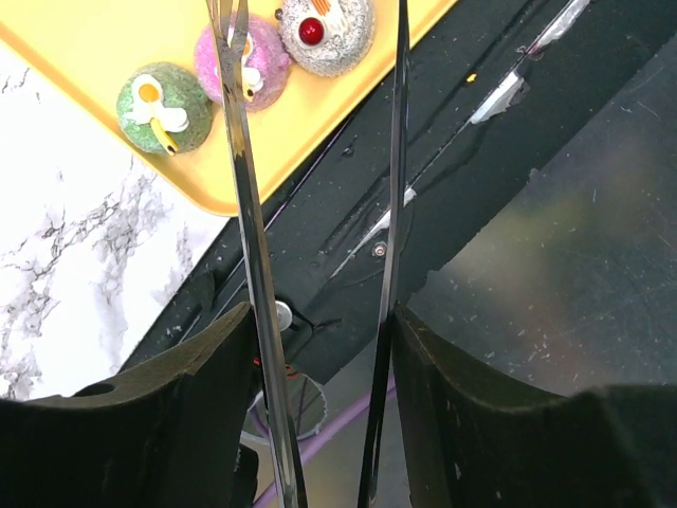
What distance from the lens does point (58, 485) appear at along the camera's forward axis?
48mm

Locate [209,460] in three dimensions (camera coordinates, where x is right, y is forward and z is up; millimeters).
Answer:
(-29, 91, -45)

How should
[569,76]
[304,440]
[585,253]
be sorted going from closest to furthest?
1. [569,76]
2. [585,253]
3. [304,440]

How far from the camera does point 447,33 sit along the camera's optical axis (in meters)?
0.252

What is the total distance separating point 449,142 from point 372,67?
0.232 feet

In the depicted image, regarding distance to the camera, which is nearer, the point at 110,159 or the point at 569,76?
the point at 569,76

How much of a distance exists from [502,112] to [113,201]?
28.0 centimetres

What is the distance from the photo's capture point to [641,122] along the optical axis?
0.271 meters

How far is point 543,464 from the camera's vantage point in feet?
0.141

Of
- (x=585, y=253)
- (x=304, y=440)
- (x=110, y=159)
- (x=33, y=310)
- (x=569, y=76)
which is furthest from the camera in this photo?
(x=304, y=440)

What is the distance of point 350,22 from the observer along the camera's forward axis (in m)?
0.222

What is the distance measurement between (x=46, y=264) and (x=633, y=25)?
44.1 centimetres

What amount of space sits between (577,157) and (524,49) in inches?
3.22

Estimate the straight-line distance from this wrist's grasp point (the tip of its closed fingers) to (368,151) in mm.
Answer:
166

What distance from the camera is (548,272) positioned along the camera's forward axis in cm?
32.1

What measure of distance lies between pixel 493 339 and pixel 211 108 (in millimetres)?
282

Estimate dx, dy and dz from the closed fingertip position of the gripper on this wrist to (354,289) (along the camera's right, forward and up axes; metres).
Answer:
(0.017, 0.179, -0.005)

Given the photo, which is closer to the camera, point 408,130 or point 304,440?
point 408,130

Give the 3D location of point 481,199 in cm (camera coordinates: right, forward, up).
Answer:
(10.1, 29.6, 4.3)

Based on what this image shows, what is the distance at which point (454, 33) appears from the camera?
252 millimetres

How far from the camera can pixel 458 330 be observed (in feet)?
1.135

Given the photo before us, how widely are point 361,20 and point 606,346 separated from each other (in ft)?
1.063

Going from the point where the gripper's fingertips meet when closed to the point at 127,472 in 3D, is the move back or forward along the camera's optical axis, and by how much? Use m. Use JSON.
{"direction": "back", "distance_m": 0.090}

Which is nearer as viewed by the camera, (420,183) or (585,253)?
(420,183)

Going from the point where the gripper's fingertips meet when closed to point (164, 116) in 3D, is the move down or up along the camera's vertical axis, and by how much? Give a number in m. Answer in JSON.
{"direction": "up", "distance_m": 0.101}

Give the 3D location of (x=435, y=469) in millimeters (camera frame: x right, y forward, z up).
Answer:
(17, 76, -39)

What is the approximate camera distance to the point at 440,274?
12.70 inches
